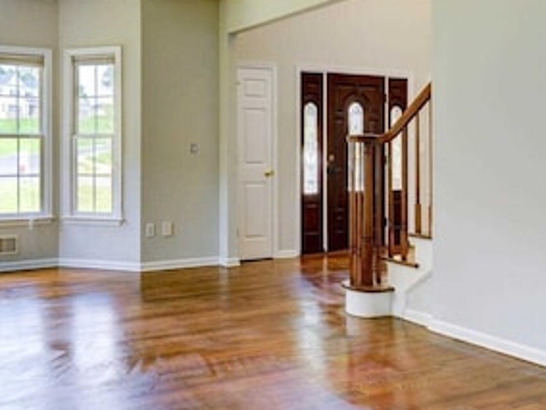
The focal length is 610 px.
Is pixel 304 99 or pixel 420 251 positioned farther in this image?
pixel 304 99

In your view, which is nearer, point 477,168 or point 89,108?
point 477,168

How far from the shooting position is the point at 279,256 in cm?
670

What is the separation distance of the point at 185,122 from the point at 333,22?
2221mm

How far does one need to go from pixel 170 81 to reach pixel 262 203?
1664 mm

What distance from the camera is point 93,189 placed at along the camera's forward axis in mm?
5712

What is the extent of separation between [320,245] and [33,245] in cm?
316

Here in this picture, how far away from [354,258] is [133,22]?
9.50 feet

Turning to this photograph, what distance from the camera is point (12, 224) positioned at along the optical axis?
5438 mm

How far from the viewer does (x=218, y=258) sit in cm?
620

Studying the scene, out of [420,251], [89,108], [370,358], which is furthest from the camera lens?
[89,108]

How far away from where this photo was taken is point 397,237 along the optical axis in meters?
7.11

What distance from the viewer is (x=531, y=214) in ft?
12.0

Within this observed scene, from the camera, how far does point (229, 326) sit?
4.13 metres

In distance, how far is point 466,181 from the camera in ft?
13.0

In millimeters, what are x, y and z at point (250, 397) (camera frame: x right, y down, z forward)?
(-122, 889, 2982)

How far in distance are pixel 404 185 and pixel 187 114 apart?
89.2 inches

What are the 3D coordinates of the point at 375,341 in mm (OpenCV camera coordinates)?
(577, 804, 3973)

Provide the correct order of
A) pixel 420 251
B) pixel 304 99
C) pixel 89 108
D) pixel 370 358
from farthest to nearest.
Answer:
pixel 304 99, pixel 89 108, pixel 420 251, pixel 370 358

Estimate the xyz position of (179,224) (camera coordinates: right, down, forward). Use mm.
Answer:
(-912, 187, 5918)

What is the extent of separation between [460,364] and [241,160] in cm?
332

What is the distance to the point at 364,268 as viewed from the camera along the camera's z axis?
460cm

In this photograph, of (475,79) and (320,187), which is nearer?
(475,79)
